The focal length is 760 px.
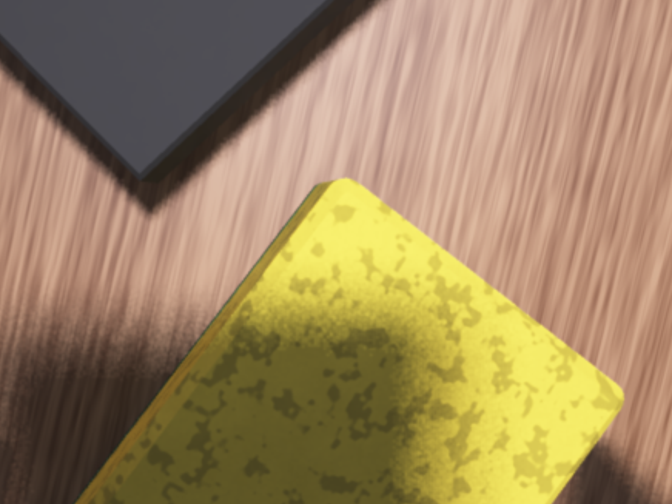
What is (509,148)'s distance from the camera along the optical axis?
15.0cm

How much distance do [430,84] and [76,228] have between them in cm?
7.2

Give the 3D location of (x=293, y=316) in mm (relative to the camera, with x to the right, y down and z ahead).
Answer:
(-6, 9, 109)

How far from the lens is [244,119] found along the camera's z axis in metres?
0.144

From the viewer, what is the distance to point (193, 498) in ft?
0.359

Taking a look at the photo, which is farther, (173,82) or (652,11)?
(652,11)

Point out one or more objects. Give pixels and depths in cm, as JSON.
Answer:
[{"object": "sponge", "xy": [355, 396], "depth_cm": 11.1}]

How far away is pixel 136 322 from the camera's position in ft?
0.476

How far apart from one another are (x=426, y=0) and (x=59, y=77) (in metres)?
0.069

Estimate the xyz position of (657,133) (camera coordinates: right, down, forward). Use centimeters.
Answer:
(6.6, -2.4, 15.3)

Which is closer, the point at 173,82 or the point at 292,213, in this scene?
the point at 173,82

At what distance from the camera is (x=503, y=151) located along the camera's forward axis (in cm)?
15.0

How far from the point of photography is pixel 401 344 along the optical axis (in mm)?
111

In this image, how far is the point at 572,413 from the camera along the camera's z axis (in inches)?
4.50

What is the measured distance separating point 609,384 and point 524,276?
0.040 meters

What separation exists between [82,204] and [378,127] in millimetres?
57

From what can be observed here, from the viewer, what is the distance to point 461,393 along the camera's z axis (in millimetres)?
112
